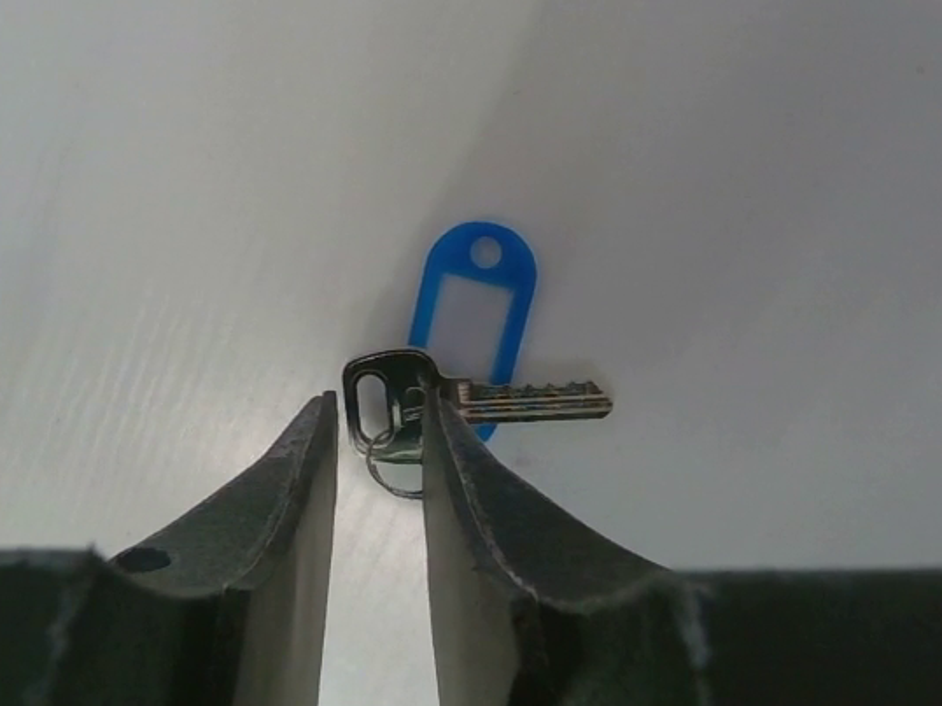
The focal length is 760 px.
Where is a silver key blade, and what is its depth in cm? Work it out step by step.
Pixel: (496, 403)
Endpoints: (457, 402), (611, 402)
Size in the image = 611 - 457 = 154 px
Real size ~ 3.1 cm
Depth = focal length * real size / size in the image = 760 * 3.1 / 154 = 15.3 cm
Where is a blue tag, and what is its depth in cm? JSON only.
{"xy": [449, 261], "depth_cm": 15.3}
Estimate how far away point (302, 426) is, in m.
0.127
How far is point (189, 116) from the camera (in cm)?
16.1
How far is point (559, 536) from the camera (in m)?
0.083
